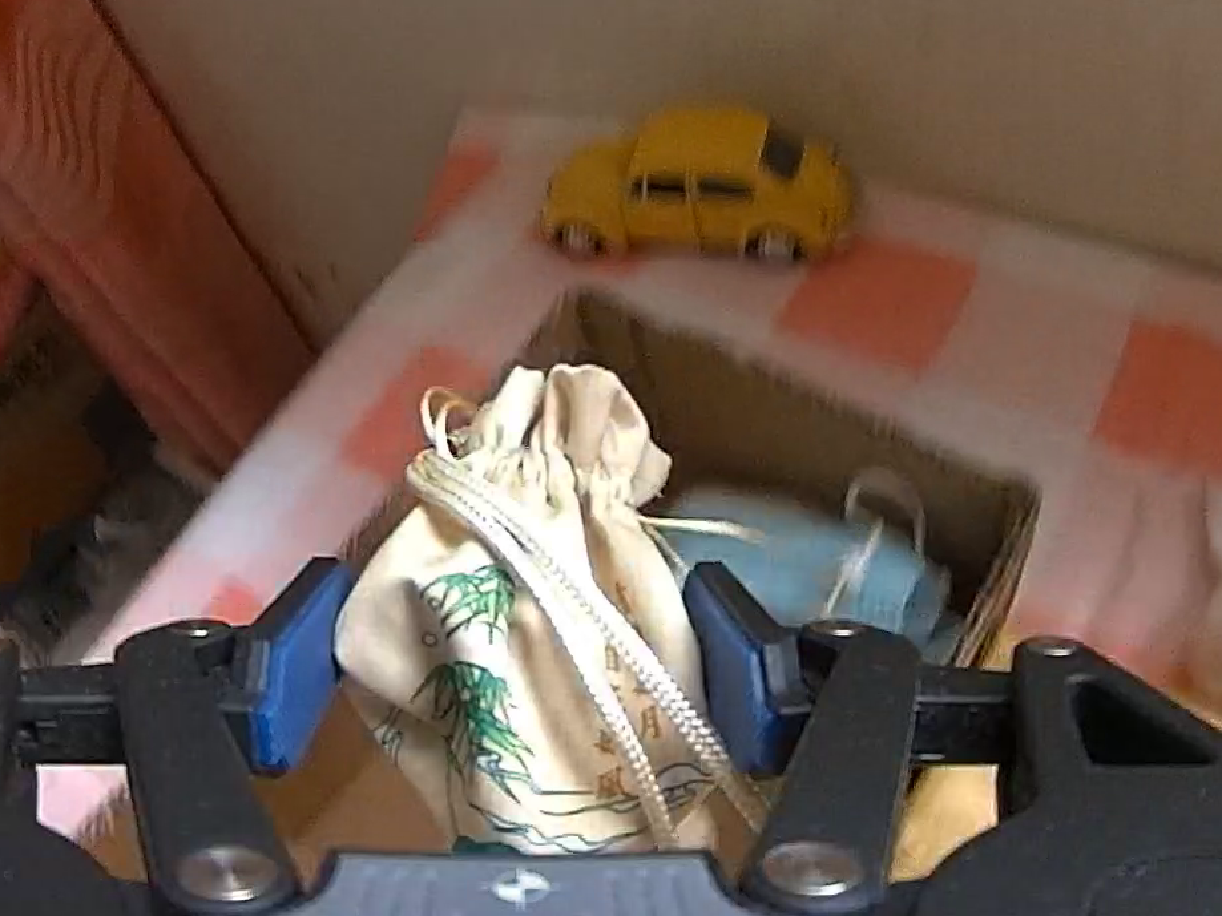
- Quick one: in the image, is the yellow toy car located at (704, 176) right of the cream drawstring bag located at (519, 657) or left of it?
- right
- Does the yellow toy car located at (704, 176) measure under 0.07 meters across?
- yes
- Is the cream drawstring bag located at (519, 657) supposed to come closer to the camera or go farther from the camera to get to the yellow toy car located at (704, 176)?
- farther
